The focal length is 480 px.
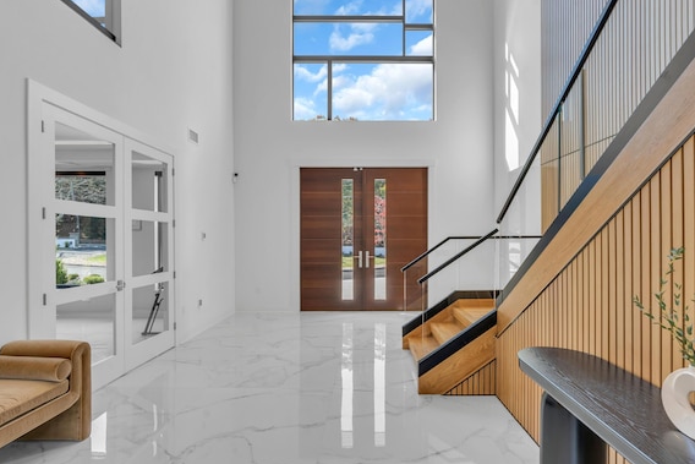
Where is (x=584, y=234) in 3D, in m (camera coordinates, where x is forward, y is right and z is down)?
(2.46, 1.24, 0.01)

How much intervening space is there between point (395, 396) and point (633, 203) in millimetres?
2512

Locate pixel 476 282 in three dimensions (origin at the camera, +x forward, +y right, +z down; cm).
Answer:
(500, 137, 53)

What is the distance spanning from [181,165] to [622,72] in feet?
16.5

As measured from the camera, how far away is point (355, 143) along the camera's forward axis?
28.0 ft

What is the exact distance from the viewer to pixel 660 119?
1.82 m

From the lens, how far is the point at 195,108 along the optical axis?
668 cm

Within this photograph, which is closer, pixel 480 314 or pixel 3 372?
pixel 3 372

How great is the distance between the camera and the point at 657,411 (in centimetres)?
152

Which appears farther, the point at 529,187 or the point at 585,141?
the point at 529,187

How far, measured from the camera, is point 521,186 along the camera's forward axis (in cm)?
372

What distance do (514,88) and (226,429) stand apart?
6380 millimetres

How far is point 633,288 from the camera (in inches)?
80.0

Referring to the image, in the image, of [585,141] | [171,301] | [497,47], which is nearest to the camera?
[585,141]

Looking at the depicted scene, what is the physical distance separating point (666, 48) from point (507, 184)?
480cm

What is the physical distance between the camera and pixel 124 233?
4802 millimetres

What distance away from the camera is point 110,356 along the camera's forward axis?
14.8 feet

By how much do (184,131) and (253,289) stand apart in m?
3.22

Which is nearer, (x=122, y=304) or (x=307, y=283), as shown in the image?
(x=122, y=304)

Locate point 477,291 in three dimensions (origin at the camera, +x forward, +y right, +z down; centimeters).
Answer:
(520, 144, 66)

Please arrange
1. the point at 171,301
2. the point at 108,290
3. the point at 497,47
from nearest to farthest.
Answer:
the point at 108,290
the point at 171,301
the point at 497,47

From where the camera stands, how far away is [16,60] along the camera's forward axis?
3.43 meters

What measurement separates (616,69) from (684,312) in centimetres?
190
